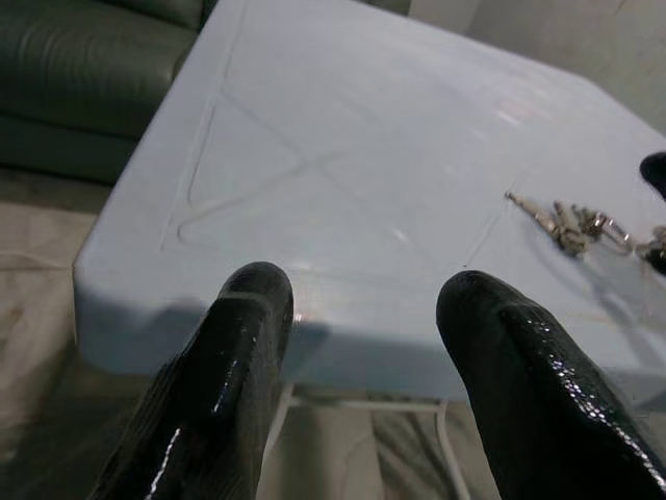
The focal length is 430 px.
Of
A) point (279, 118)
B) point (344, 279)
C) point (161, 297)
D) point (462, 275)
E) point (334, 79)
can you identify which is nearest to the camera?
point (462, 275)

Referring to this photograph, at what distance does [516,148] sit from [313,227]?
0.293m

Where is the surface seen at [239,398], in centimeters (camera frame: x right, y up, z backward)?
(-1.4, -2.1, -6.1)

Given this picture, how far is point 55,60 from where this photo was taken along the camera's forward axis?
0.894 m

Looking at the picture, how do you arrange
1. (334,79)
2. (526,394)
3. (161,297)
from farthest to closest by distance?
(334,79) > (161,297) > (526,394)

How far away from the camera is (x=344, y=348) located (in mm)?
175

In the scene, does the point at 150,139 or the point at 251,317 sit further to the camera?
the point at 150,139

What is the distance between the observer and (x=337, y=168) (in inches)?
10.91

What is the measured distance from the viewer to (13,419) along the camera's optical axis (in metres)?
0.792

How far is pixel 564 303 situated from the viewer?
24.2 cm

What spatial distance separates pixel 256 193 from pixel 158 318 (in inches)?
3.70

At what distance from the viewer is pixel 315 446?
2.844ft

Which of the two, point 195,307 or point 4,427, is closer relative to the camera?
point 195,307

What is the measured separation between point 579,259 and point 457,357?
0.232m

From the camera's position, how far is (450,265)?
0.234 metres

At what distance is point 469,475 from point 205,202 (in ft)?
3.123

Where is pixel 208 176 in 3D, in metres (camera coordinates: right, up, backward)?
(-0.069, 0.039, -0.224)

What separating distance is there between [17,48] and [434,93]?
0.901 meters

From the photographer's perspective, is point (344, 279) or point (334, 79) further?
point (334, 79)

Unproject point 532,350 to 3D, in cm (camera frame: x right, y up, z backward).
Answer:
(3.1, -1.6, -6.8)

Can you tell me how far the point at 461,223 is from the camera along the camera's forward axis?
0.894ft

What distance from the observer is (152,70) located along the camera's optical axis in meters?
0.949

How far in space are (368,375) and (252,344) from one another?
127mm
